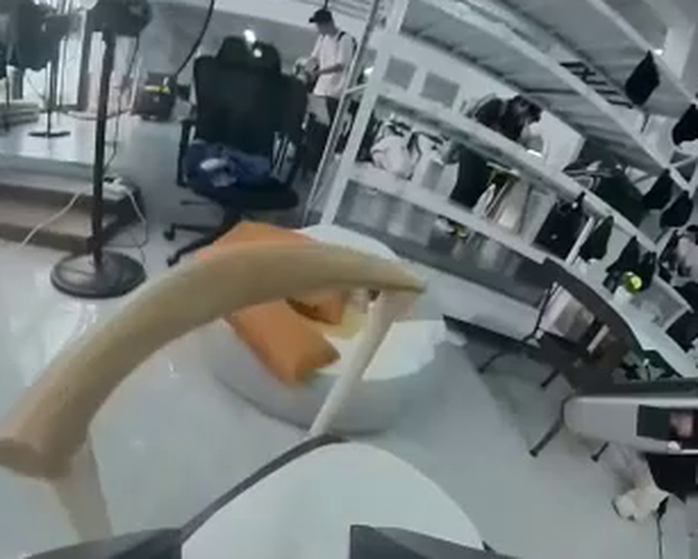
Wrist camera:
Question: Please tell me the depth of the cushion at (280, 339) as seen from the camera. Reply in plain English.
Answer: About 88.7 cm.

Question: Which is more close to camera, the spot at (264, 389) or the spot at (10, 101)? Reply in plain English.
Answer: The spot at (264, 389), by the look of it.

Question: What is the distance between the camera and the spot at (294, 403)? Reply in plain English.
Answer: I'd estimate 94.0 cm.

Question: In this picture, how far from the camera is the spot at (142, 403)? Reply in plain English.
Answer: Estimated at 83.8 cm.

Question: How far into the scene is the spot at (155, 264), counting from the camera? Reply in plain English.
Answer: Looks like 155.3 cm.

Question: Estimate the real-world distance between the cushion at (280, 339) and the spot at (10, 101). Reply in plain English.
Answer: Looks like 427.7 cm.

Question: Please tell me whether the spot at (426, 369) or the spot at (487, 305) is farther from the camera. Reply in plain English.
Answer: The spot at (487, 305) sits farther back.

